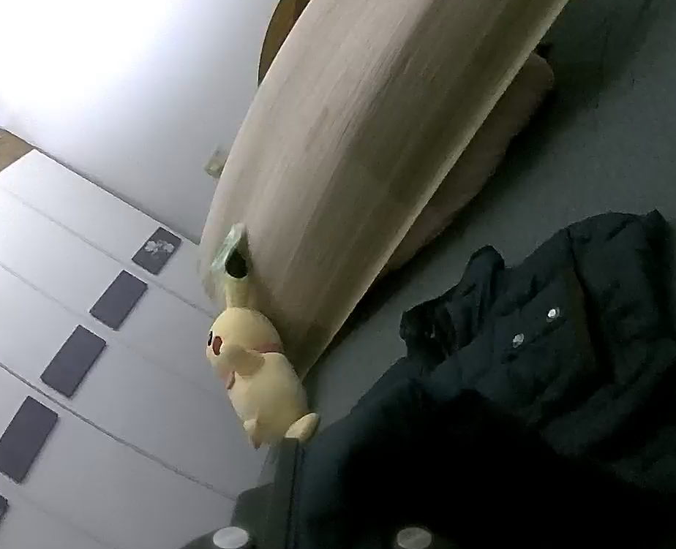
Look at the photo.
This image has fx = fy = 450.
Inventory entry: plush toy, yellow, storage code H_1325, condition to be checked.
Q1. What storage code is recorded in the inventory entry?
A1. Storage code H_1325

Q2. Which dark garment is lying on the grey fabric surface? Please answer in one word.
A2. Jacket

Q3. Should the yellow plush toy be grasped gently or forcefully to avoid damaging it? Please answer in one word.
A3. Gently

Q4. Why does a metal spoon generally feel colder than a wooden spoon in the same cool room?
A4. Metal conducts heat away from the hand more quickly than wood does.

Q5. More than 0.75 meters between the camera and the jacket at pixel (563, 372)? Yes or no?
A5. No

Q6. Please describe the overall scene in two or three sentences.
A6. The image shows a tilted view of an indoor space with a dark jacket lying on a grey fabric surface. A yellow plush toy rests beside a large, curved, beige panel. In the background, a pale surface bears a row of dark rectangles.

